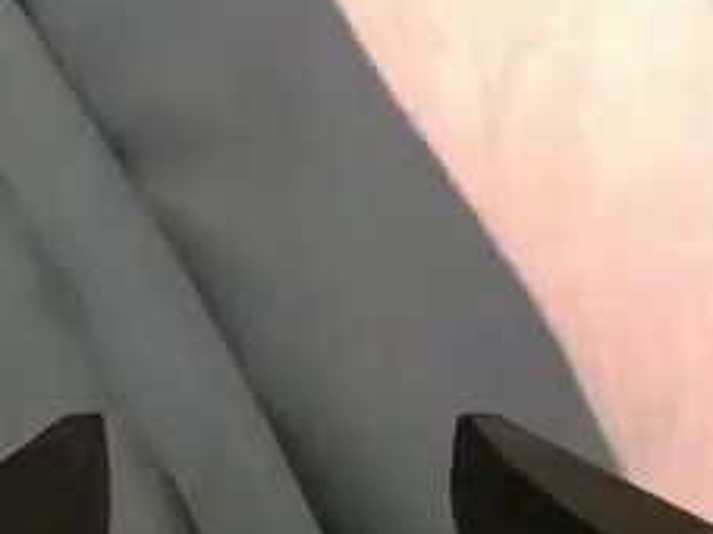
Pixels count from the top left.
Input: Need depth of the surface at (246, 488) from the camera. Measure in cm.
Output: 18.3
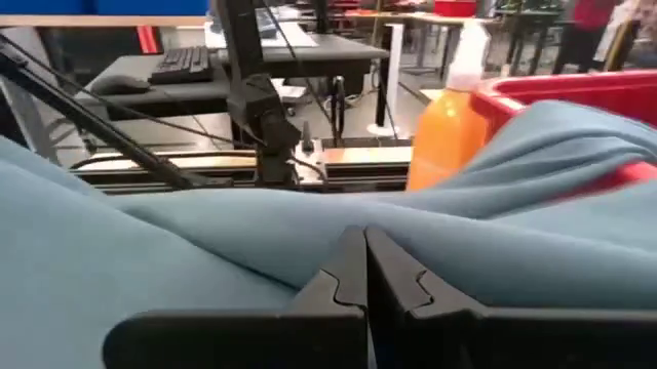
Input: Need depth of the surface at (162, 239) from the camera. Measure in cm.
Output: 13.9
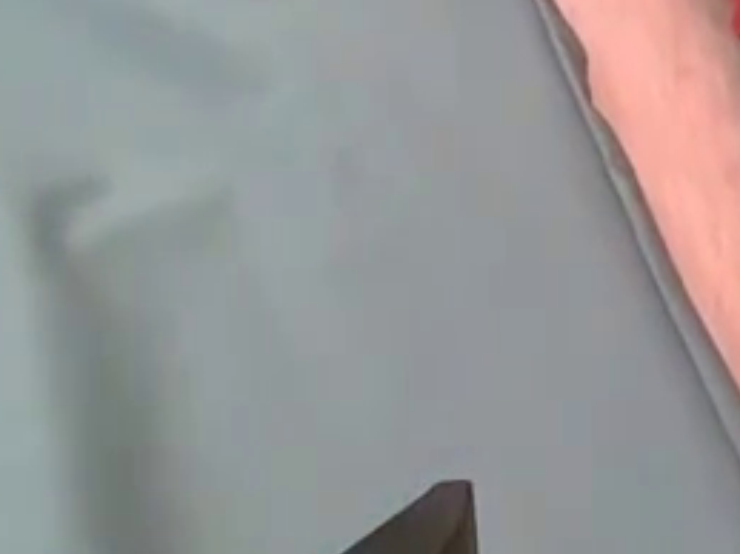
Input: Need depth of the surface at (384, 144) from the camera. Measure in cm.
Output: 29.1
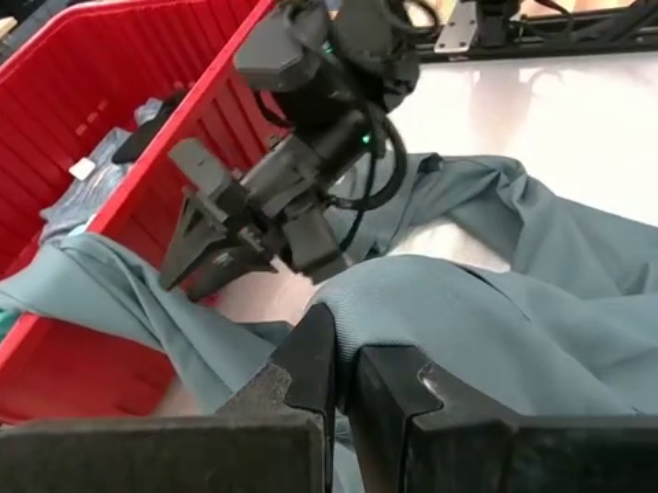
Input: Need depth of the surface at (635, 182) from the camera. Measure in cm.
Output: 48.0
